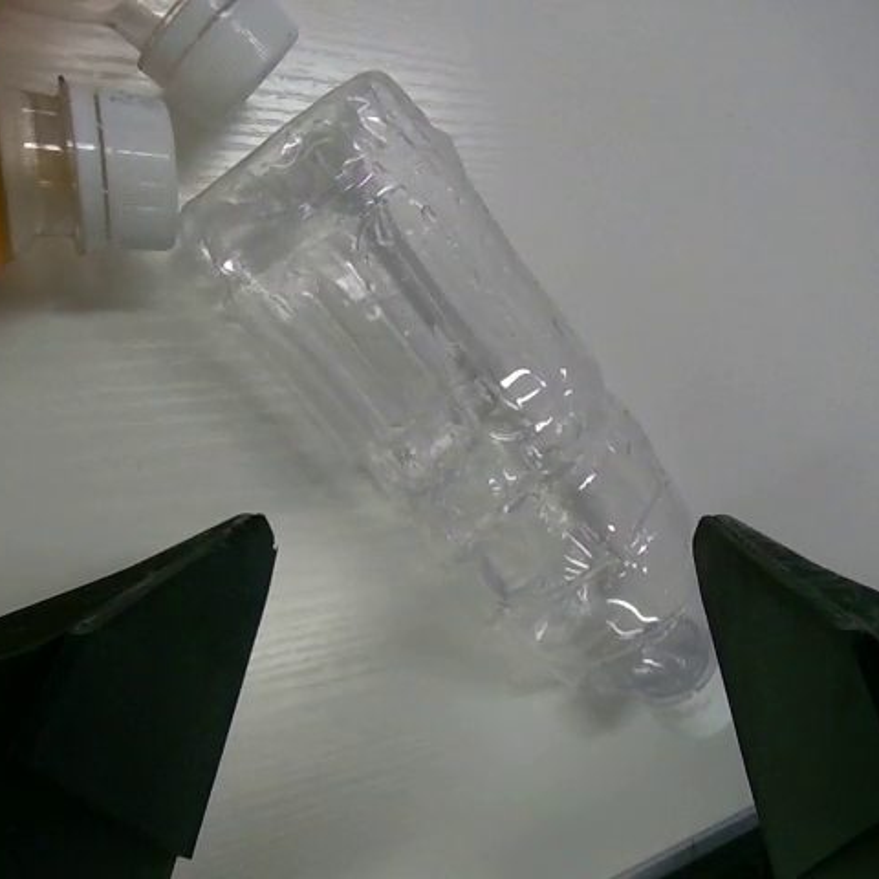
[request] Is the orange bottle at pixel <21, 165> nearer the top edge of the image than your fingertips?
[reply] Yes.
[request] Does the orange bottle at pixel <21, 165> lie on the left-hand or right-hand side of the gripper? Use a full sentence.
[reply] The orange bottle at pixel <21, 165> lies to the gripper's left.
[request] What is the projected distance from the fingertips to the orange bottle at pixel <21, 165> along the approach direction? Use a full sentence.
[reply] The remaining forward travel before the fingers are even with the orange bottle at pixel <21, 165> is 1.3 in.
